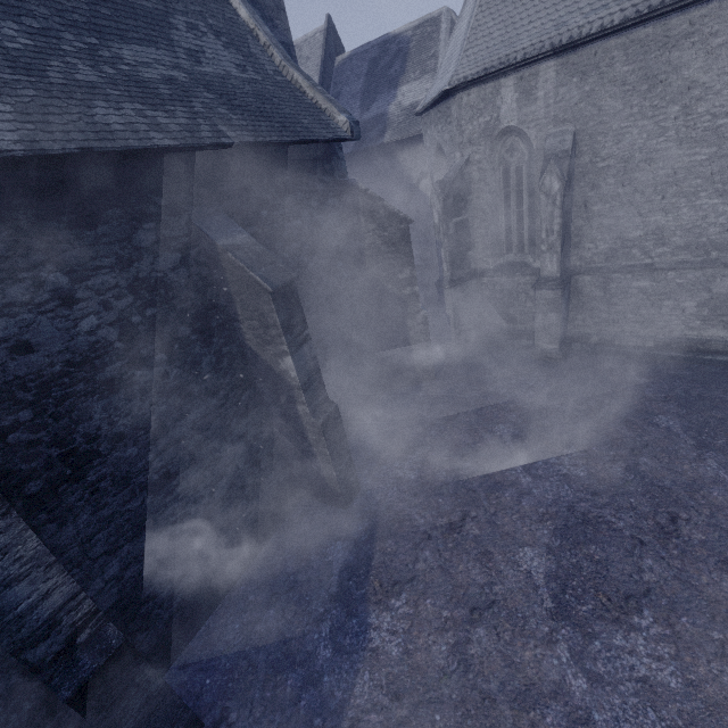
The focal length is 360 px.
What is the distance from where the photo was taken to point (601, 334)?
1081cm

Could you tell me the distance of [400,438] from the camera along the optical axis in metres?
9.29

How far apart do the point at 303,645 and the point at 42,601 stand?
359 centimetres

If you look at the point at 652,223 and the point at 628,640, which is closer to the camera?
the point at 628,640

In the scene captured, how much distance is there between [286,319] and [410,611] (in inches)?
196

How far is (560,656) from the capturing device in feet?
15.5

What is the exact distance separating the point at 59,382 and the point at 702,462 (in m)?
10.3

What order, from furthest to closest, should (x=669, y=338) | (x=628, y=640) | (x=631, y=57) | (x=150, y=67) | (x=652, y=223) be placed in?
(x=669, y=338) > (x=652, y=223) > (x=631, y=57) > (x=150, y=67) > (x=628, y=640)

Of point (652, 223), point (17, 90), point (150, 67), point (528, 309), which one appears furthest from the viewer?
point (528, 309)

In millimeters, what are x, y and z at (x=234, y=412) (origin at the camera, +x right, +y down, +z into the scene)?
(-2300, 861, 6484)

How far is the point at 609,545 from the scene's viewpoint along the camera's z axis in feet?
19.1

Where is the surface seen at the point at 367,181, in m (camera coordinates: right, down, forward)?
(0.19, -8.85, 17.64)

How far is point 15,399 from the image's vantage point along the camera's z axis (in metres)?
3.95

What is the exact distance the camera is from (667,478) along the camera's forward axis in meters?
6.65

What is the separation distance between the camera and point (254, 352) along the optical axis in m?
6.49

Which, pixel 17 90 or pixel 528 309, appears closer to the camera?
pixel 17 90

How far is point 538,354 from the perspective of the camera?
35.8 feet

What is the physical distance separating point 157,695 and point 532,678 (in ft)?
15.0

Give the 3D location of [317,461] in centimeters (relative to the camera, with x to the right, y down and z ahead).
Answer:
(-91, 193, 722)

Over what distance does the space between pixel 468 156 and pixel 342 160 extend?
4.21 m

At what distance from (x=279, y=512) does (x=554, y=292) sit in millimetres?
8941

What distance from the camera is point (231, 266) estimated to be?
18.7ft

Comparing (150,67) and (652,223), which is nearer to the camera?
(150,67)
